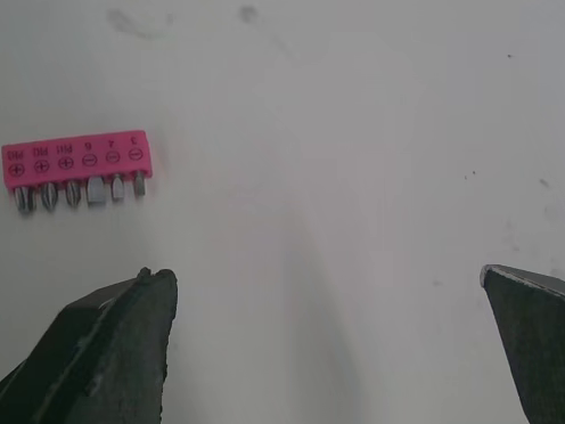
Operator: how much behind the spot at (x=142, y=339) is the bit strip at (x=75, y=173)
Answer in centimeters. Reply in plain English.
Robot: Around 6.9cm, I think.
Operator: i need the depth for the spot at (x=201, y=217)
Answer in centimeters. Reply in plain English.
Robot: The camera is 15.6cm from the spot at (x=201, y=217).
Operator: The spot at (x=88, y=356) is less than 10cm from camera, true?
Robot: yep
